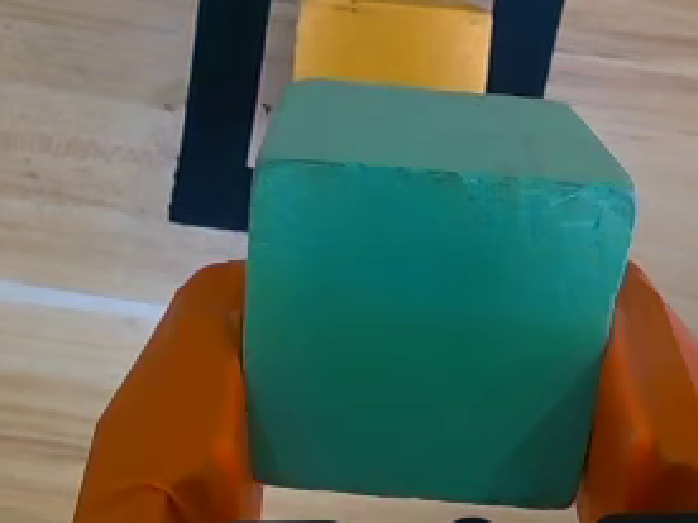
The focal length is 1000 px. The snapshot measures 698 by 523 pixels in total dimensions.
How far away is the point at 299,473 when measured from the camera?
12.0 centimetres

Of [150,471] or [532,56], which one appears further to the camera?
[532,56]

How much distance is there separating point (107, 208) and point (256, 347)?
193 mm

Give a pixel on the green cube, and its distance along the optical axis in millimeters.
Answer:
[428, 289], 110 millimeters

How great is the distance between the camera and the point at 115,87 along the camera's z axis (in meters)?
0.28

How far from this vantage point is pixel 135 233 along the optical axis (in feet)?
0.98

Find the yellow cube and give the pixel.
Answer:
[395, 41]

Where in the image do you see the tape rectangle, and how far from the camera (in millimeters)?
(233, 51), 283 millimeters

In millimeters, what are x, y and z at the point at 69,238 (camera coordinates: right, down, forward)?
(-84, -7, 298)

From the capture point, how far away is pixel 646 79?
0.29 metres

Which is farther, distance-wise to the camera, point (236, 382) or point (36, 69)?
point (36, 69)

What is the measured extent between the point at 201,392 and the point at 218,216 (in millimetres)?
191

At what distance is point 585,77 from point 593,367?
19.0cm

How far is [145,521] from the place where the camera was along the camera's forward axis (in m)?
0.09

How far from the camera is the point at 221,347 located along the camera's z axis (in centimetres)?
11.6

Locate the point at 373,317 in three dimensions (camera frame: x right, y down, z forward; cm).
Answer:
(0.3, 0.6, 11.1)

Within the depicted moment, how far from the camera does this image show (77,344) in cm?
30.7

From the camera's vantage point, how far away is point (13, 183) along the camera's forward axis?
0.959 ft

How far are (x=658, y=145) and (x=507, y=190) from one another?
204mm

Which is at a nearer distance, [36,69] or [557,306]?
[557,306]
